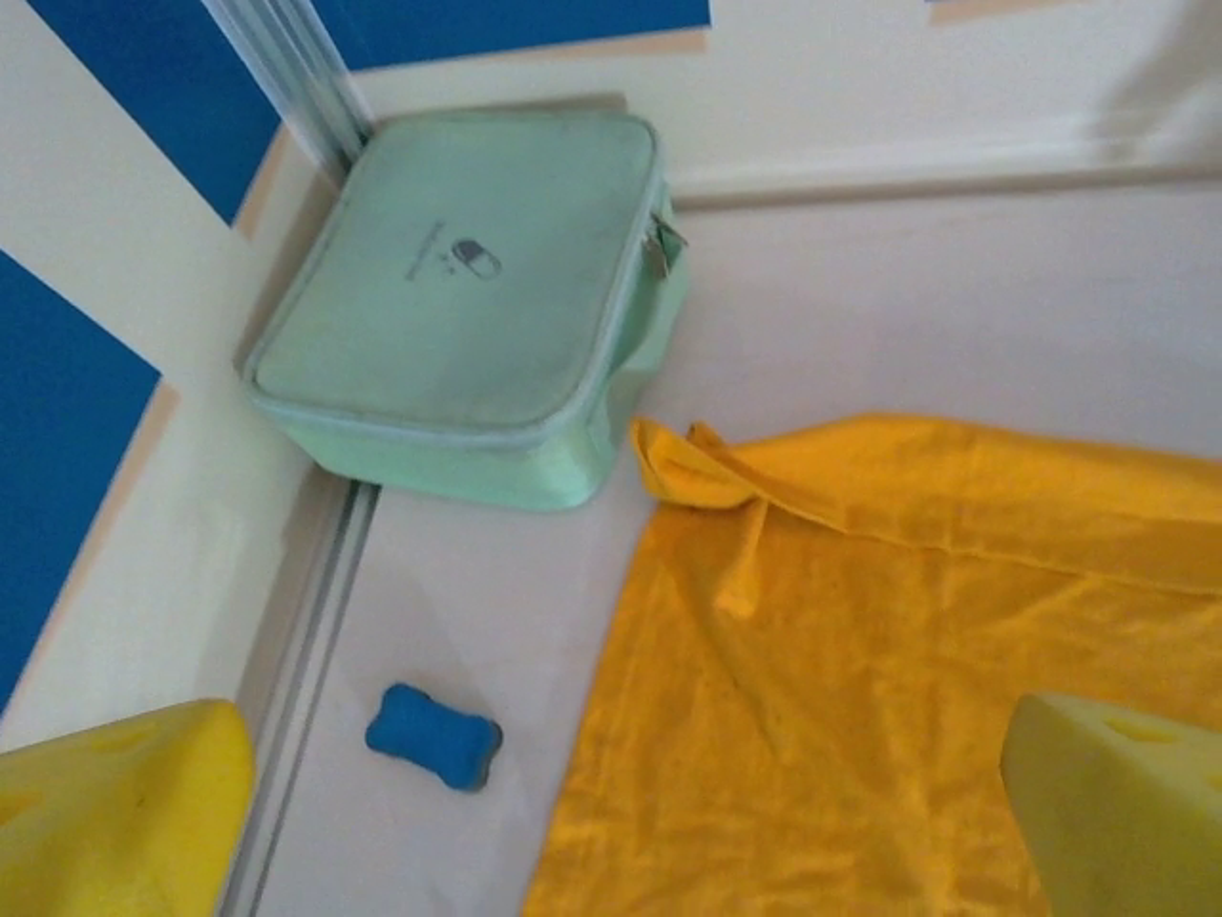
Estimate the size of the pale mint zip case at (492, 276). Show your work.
Physical size ~ 27.4 cm
Edges: (395, 486), (570, 110)
Size in the image = sqrt((570 - 395)**2 + (486 - 110)**2) = 415 px
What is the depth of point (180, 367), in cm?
42.1
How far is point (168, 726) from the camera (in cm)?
8.2
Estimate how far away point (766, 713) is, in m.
0.381
